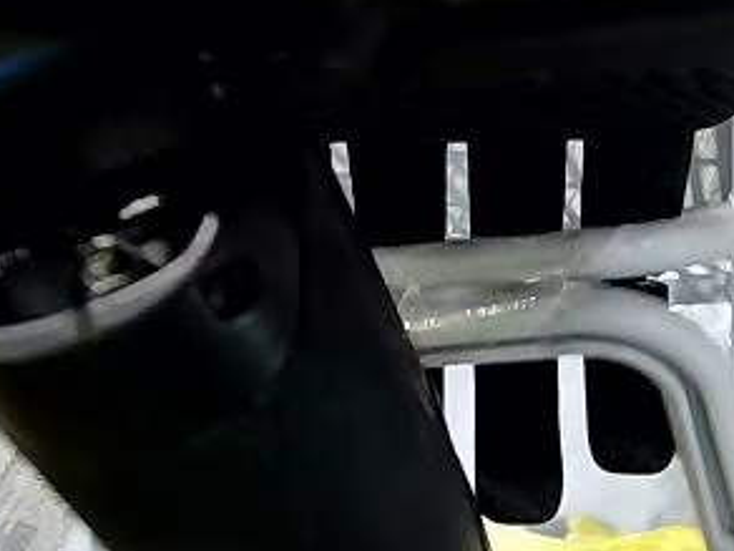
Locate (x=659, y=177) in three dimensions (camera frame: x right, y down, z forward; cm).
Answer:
(3.8, -1.3, 9.7)

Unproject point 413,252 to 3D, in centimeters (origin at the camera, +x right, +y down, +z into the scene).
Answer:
(0.6, -0.3, 10.0)

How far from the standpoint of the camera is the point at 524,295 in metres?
0.097

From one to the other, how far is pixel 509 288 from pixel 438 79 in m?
0.041

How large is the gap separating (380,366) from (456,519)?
26mm

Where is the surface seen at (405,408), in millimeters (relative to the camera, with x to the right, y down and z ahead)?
(4, 13, 76)

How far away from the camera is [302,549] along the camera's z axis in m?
0.074

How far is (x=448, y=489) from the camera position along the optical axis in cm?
8.5

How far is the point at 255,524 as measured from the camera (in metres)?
0.070

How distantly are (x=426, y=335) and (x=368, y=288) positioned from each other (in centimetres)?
2.8

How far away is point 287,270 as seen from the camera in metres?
0.064

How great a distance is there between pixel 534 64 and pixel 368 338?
0.091 feet

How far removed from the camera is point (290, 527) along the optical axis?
0.072m

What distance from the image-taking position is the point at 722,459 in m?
0.112

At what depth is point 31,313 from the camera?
65mm

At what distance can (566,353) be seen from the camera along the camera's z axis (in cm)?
9.8
